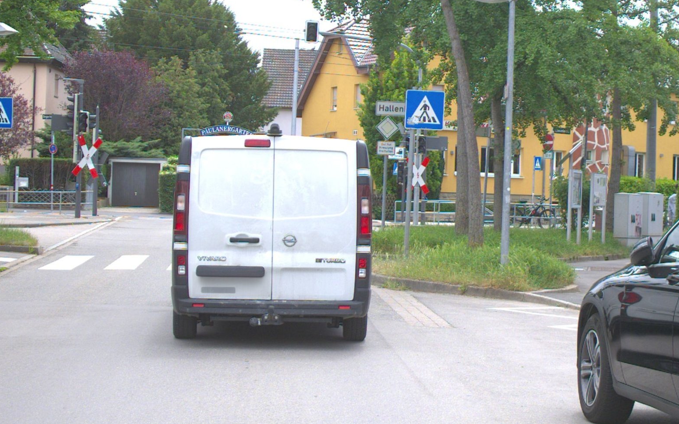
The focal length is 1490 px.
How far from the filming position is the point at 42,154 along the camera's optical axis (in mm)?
77838

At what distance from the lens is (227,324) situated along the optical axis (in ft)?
42.9

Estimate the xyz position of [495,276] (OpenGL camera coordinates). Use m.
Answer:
(2.16, -0.89, -20.67)

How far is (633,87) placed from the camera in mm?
34370

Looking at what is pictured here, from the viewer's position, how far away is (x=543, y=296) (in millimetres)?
19729

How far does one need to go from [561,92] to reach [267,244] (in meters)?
22.2

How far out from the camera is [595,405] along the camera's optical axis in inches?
387

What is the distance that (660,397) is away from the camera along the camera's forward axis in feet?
32.0

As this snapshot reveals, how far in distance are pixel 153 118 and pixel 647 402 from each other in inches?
2802

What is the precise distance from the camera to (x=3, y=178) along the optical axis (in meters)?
73.2

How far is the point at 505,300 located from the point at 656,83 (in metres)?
17.0

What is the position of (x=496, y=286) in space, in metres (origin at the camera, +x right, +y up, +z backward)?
(2.14, -1.00, -20.36)

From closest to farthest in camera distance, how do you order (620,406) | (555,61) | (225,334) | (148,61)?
(620,406)
(225,334)
(555,61)
(148,61)

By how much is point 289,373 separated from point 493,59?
21.1m

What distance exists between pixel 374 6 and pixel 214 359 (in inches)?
475

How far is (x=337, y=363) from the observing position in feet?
41.8

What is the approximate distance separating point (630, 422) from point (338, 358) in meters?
4.10

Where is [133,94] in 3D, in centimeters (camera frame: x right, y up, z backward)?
(-1065, 605, -7719)

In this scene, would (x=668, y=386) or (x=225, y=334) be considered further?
(x=225, y=334)

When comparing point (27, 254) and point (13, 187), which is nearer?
point (27, 254)

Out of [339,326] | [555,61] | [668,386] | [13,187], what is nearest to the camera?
[668,386]

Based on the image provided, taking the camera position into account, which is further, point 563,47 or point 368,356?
point 563,47

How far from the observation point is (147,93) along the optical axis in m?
77.3
